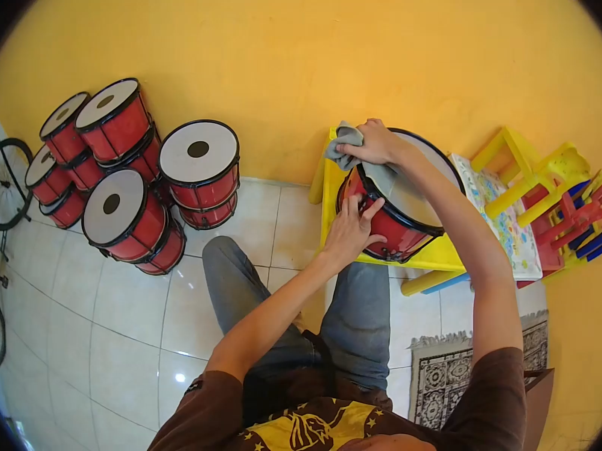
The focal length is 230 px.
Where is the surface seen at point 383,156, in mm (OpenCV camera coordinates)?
(140, -119, 365)

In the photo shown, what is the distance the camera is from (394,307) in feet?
2.87

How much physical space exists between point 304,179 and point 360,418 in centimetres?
95.3

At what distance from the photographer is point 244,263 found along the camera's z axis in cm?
59.4

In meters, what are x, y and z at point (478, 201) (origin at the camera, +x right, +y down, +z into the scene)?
(0.630, -0.091, 0.642)

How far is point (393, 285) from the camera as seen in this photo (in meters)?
0.91

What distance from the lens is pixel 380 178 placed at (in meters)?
0.39

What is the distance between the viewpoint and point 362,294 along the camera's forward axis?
518mm

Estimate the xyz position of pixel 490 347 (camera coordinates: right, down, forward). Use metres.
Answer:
(0.208, 0.132, 0.163)

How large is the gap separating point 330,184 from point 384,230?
0.21 m

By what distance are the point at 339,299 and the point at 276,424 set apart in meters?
0.38

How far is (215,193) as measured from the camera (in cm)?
74.1

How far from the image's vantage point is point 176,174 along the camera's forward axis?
0.59 meters

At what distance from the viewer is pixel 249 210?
39.28 inches

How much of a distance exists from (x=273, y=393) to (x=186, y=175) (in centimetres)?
59.1

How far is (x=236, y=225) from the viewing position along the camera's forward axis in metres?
0.98
